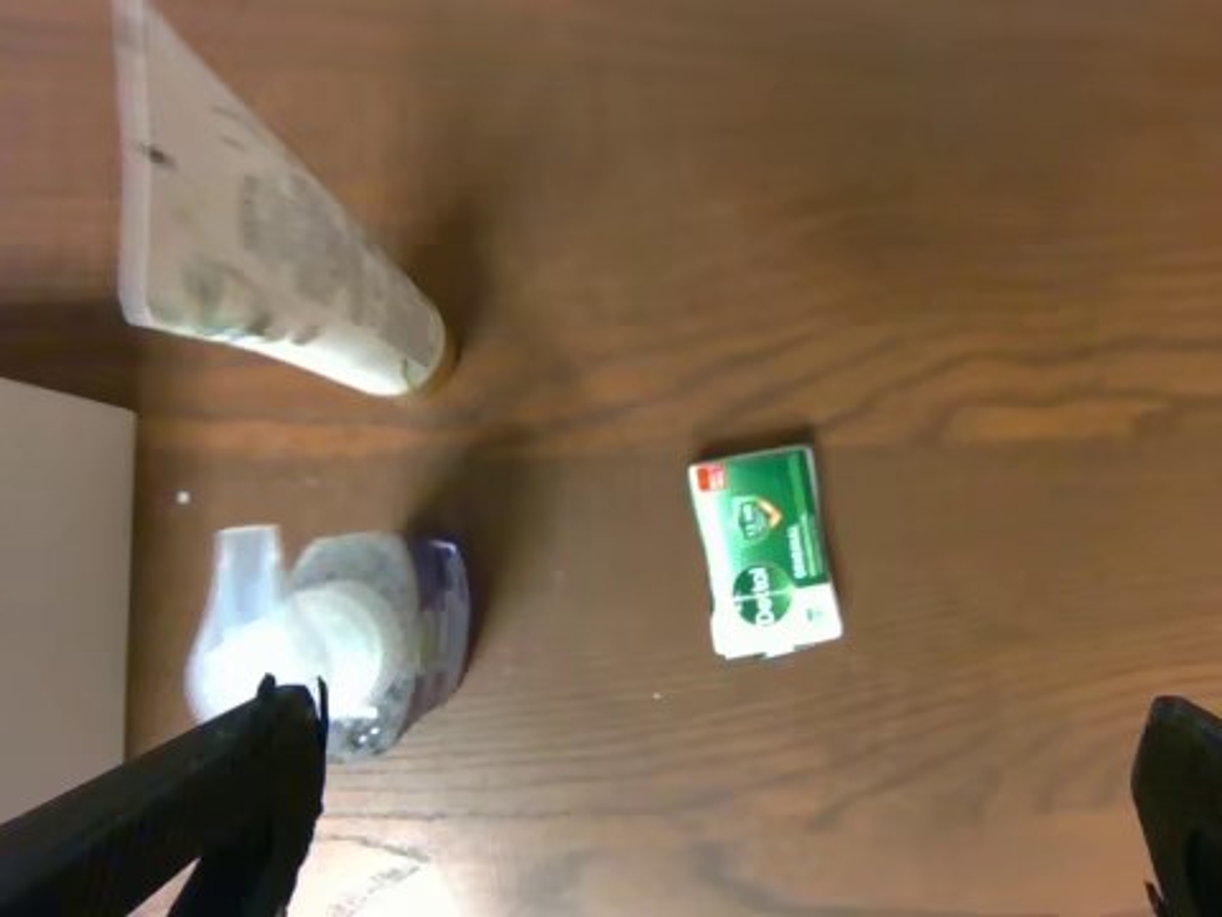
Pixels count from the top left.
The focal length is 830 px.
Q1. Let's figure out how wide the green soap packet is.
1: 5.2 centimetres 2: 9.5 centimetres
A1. 1

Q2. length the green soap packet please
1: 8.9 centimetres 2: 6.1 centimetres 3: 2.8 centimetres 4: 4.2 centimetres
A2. 1

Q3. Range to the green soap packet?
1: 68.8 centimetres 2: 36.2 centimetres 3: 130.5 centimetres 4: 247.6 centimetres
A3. 2

